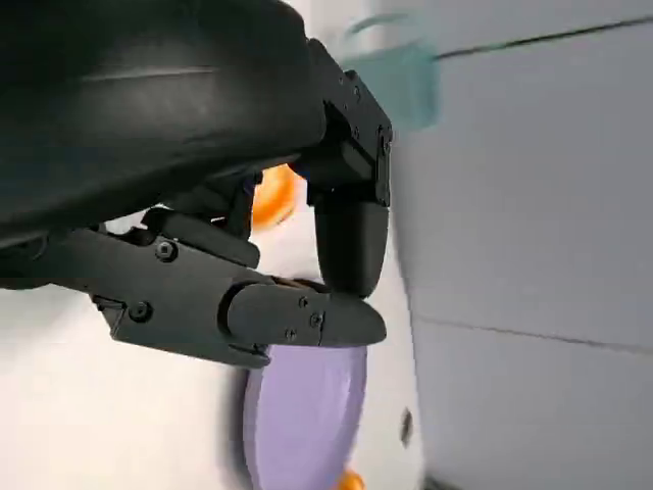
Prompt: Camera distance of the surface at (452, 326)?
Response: ~599 millimetres

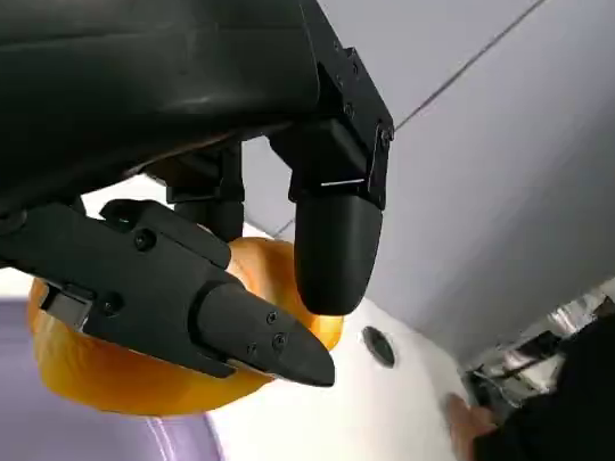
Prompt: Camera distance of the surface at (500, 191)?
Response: ~439 millimetres

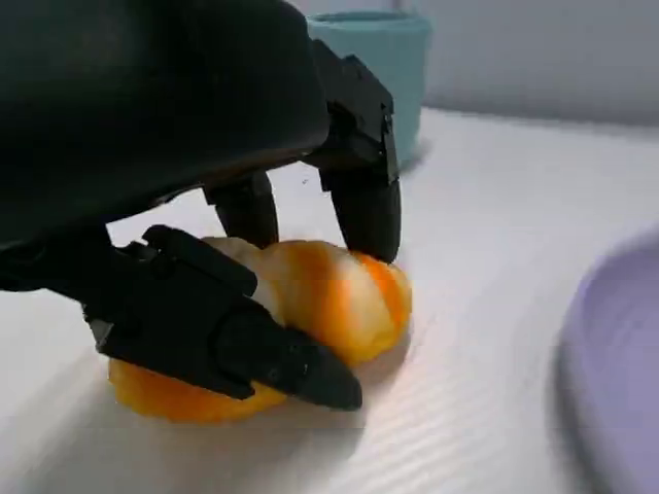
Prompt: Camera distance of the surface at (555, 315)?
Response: ~171 millimetres

